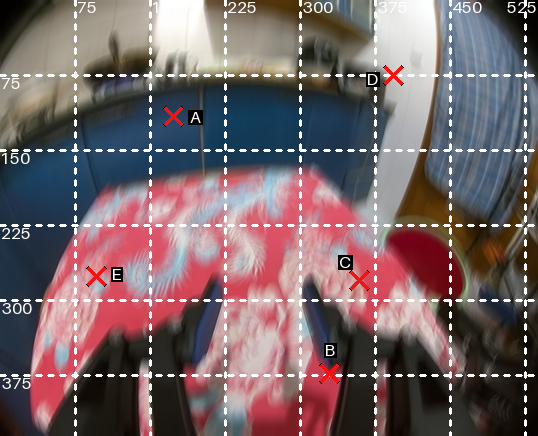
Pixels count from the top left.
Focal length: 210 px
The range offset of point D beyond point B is 0.74 m.
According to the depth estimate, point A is 0.52 m from the camera.
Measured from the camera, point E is 0.23 m away.
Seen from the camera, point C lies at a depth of 0.25 m.
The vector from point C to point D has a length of 1.48 m.
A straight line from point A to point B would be 0.69 m long.
